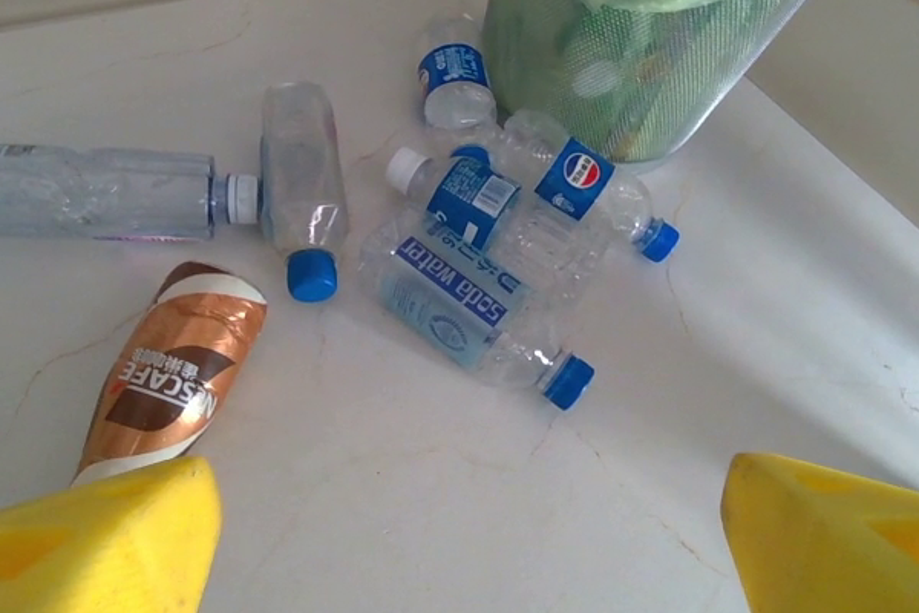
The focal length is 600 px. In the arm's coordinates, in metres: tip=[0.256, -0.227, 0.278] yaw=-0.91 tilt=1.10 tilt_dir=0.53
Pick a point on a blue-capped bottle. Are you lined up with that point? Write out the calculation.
Blue-capped bottle: pixel (457, 98)
Spot straight below the gripper: below the picture
Offset right in the picture ≈ 0.043 m
Offset up in the picture ≈ 0.355 m
Picture right, in the arm's axes = (cos(yaw), sin(yaw)) = (cos(-0.91), sin(-0.91)) = (0.614, -0.790)
Picture up, in the arm's axes = (-sin(yaw), cos(yaw)) = (0.790, 0.614)
Move = offset right * picture right + offset up * picture up = 0.043 * (0.614, -0.790) + 0.355 * (0.790, 0.614) = (0.307, 0.184) m
Target = tip + move = (0.256, -0.227) + (0.307, 0.184) = (0.563, -0.043) m
Distance to move = sqrt(0.307^2 + 0.184^2) = 0.358 m
Lined up (within 0.02 m)? 0.358 >= 0.02, so no
